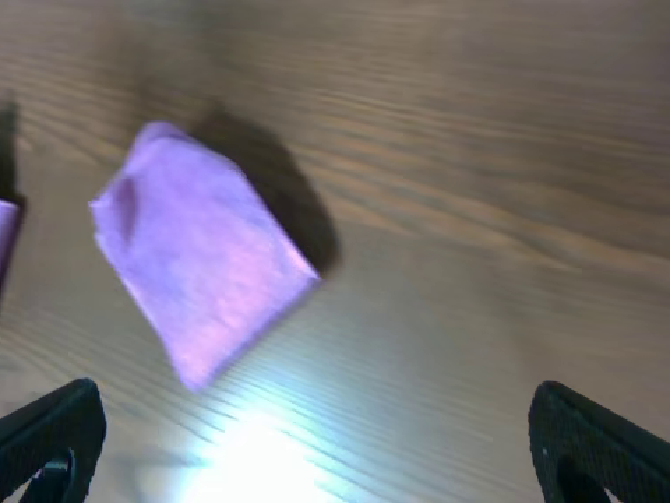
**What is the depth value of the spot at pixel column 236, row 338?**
about 29.3 cm

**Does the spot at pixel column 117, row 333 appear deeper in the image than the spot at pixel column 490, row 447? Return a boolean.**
true

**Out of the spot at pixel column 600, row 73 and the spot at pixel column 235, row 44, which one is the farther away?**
the spot at pixel column 235, row 44

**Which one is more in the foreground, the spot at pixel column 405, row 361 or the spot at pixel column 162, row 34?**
the spot at pixel column 405, row 361

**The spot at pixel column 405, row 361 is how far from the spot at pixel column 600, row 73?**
about 22.6 cm

